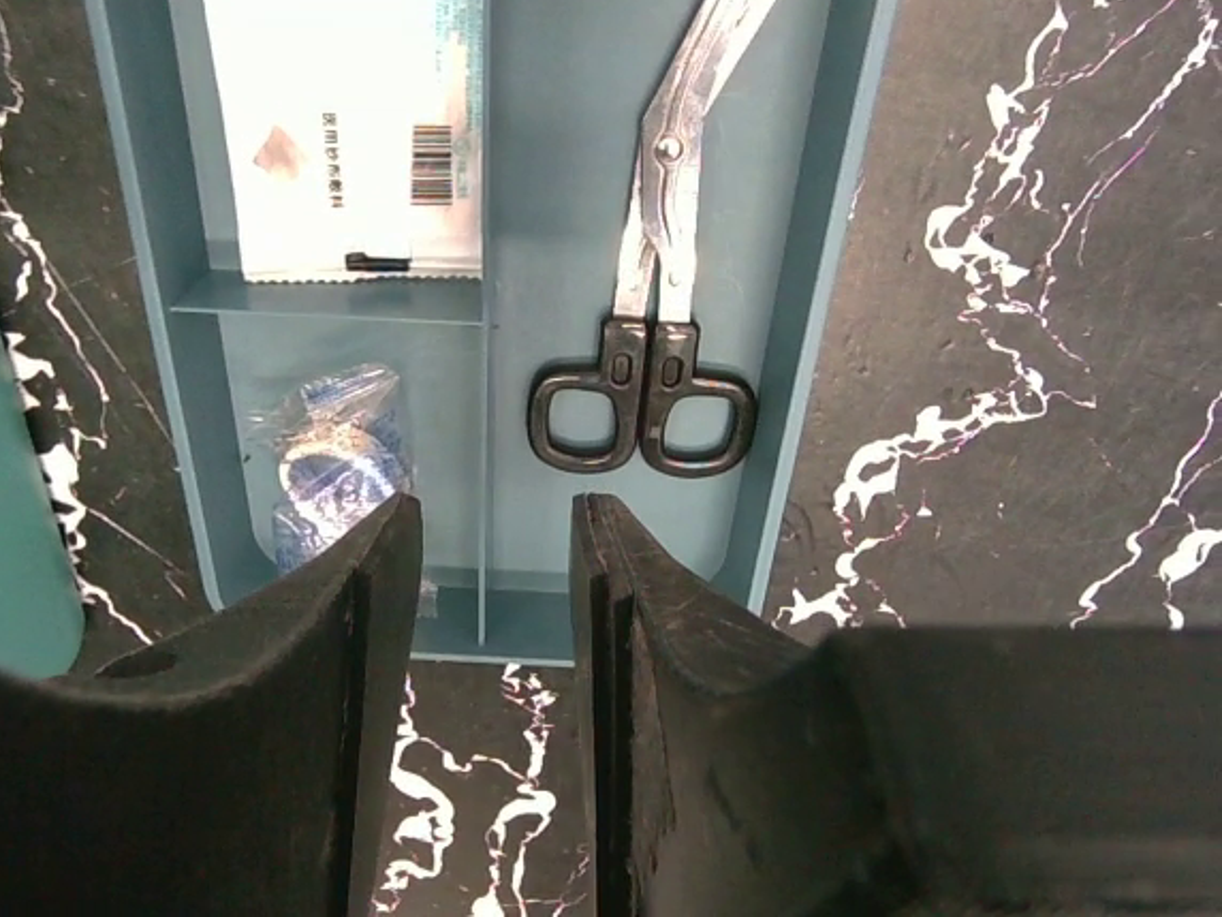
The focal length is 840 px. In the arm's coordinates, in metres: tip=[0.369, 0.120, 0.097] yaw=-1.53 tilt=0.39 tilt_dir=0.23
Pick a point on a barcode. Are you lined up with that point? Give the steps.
Barcode: at (432, 142)
Spot straight below the gripper: (525, 325)
Error right in the image ≈ -0.022 m
Error up in the image ≈ 0.048 m
Image right, in the arm's axes = (cos(yaw), sin(yaw)) = (cos(-1.53), sin(-1.53)) = (0.041, -0.999)
Image up, in the arm's axes = (-sin(yaw), cos(yaw)) = (0.999, 0.041)
Move = error right * image right + error up * image up = -0.022 * (0.041, -0.999) + 0.048 * (0.999, 0.041) = (0.047, 0.024) m
New position = tip + move = (0.369, 0.120) + (0.047, 0.024) = (0.416, 0.144) m
Distance to move = sqrt(0.047^2 + 0.024^2) = 0.053 m
Lined up (within 0.02 m)? 0.053 >= 0.02, so no
